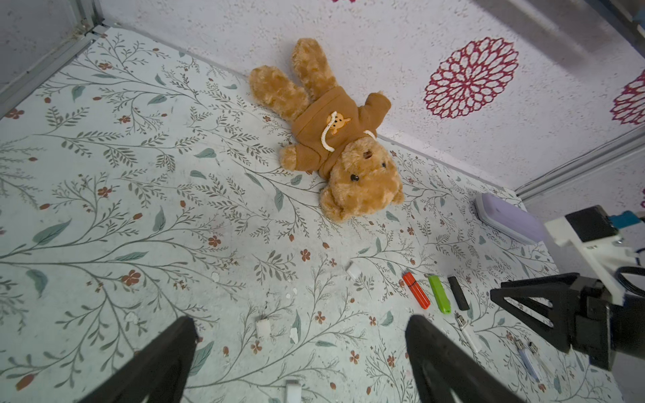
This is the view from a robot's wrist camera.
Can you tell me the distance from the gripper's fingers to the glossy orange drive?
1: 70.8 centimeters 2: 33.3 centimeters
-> 2
